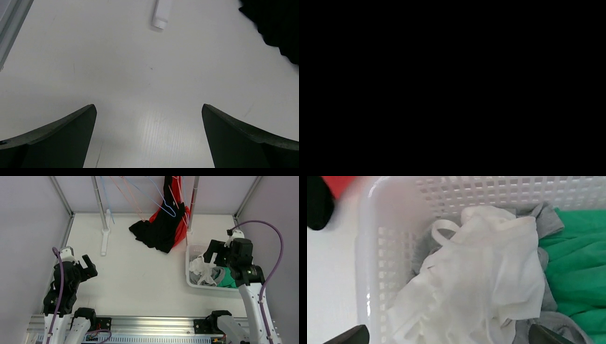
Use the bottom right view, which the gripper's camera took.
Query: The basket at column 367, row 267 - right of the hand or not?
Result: no
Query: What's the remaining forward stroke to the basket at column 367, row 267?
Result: 10.2 centimeters
